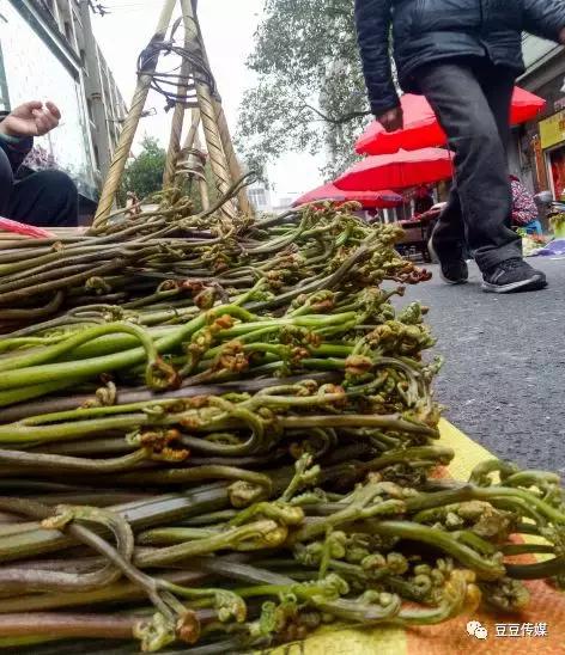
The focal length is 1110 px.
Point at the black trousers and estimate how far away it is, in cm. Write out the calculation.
Position in the image: (474, 155)
Opposite edges: (465, 60), (486, 268)
Size in pixels = sqrt((486 - 465)^2 + (268 - 60)^2) = 209 px
Physical size ≈ 90.0 cm
Distance from the camera = focal length * physical size / size in pixels = 1110 * 90.0 / 209 = 478.0 cm
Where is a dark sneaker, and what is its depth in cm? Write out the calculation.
Position in the image: (512, 277)
Opposite edges: (484, 279), (545, 276)
Size in pixels = sqrt((545 - 484)^2 + (279 - 276)^2) = 61 px
Physical size ≈ 26.2 cm
Distance from the camera = focal length * physical size / size in pixels = 1110 * 26.2 / 61 = 476.8 cm
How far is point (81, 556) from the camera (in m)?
2.407
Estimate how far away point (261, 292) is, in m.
2.733
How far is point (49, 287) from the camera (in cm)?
273.0
